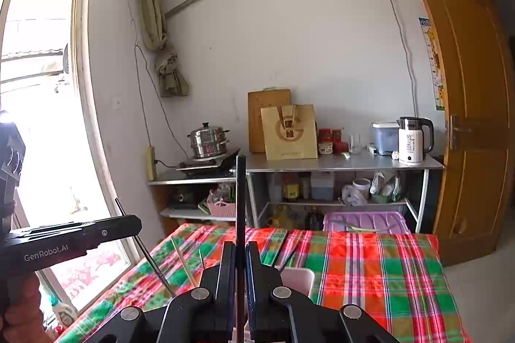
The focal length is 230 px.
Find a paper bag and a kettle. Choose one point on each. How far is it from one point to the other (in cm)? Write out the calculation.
Paper bag: at (289, 126), depth ≈ 125.1 cm
Kettle: at (411, 136), depth ≈ 84.0 cm
Offset across the image ≈ 56.1 cm
Depth offset = 125.1 - 84.0 = 41.1 cm
Straight-line distance = √(offset across the image² + depth offset²) = √(56.1² + 41.1²) = 69.5 cm
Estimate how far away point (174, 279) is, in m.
0.503
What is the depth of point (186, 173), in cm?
146.6
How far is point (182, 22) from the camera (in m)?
1.448
